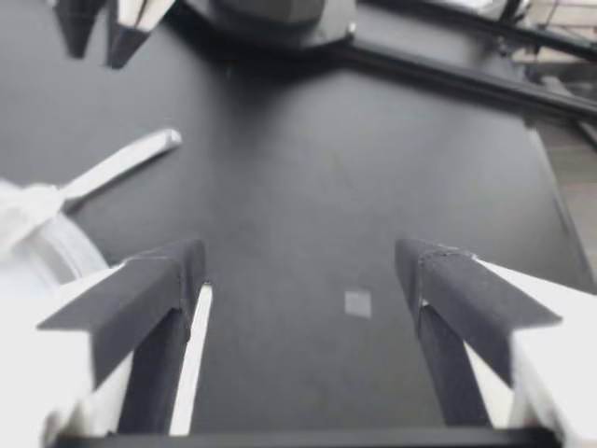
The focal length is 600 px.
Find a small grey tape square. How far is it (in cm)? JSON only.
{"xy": [357, 301], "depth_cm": 42.3}
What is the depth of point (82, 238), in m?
0.375
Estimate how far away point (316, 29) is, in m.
0.624
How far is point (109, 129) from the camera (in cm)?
47.5
